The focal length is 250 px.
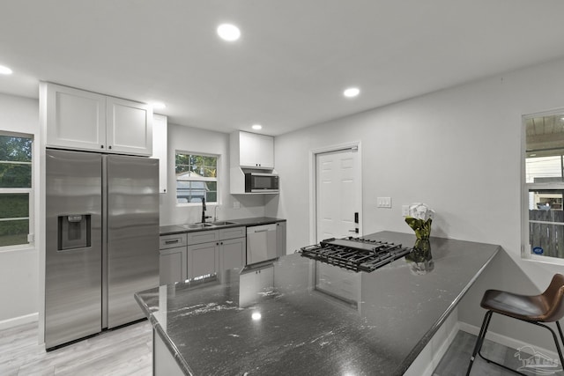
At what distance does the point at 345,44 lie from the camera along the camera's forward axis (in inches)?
70.0

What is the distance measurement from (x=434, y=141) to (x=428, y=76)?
0.69 meters

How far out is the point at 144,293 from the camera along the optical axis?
3.99 ft

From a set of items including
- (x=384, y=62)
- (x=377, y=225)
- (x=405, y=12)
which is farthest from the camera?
(x=377, y=225)

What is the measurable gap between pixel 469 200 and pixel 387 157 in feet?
3.09

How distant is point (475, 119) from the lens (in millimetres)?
2355

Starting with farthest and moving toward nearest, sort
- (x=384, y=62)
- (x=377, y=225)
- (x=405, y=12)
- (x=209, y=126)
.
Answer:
(x=209, y=126) → (x=377, y=225) → (x=384, y=62) → (x=405, y=12)

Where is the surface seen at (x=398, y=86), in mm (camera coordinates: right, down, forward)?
(1157, -1004, 2479)

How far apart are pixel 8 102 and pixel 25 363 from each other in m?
2.51

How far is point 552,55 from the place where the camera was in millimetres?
1928

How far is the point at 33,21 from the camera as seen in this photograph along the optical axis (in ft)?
4.95

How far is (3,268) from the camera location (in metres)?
2.58

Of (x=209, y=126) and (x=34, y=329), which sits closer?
(x=34, y=329)

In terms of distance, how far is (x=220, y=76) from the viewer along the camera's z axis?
2.24 m

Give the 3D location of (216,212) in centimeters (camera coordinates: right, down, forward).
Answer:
(-110, 41, 417)

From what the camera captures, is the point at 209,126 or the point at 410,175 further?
the point at 209,126

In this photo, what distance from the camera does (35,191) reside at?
8.98 ft

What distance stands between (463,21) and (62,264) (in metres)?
3.64

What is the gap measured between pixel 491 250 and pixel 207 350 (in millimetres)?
2326

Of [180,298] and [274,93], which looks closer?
[180,298]

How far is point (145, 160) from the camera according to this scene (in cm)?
275

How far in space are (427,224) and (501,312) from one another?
87 centimetres

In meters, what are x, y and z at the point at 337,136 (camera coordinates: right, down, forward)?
(0.79, -0.74, 3.55)
